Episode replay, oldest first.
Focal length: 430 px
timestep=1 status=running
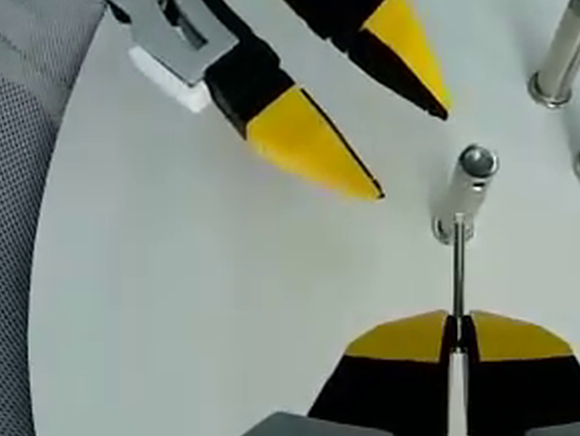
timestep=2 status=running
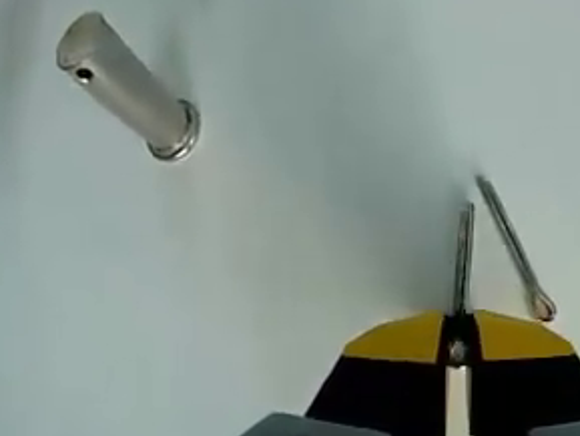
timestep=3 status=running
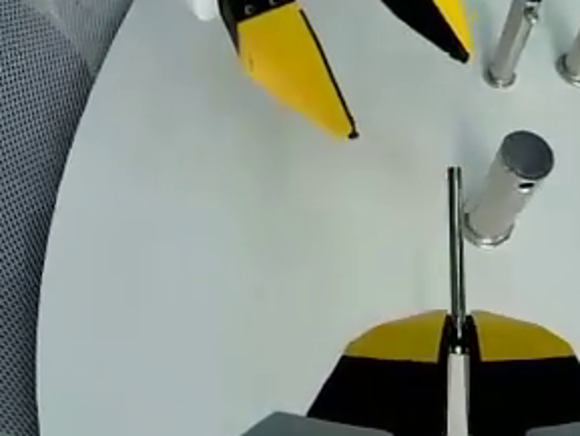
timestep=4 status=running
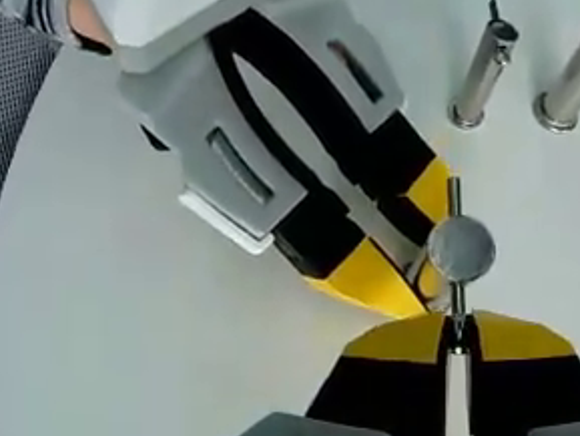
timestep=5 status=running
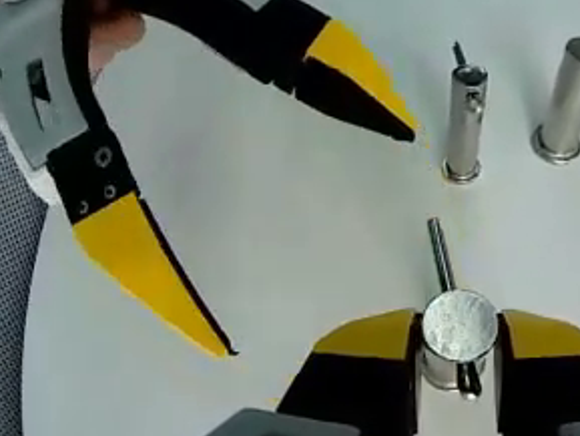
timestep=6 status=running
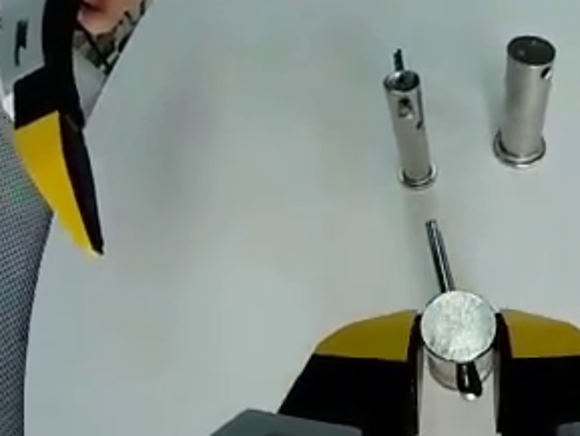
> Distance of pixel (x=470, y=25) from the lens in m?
Roughly 0.239 meters.
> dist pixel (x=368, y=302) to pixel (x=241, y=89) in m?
Best guess: 0.167 meters.
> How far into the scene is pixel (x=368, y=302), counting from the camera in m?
I'd estimate 0.179 meters.
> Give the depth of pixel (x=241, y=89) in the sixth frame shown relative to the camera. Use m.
Somewhere near 0.276 meters.
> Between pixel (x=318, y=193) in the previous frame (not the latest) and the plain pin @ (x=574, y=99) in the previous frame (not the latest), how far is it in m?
The distance is about 0.126 meters.
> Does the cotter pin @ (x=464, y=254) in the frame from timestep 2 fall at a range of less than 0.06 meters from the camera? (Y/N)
N
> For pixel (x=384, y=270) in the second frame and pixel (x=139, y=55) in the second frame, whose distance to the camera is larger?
The more distant is pixel (x=139, y=55) in the second frame.
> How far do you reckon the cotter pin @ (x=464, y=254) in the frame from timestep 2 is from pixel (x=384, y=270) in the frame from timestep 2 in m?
About 0.026 meters.
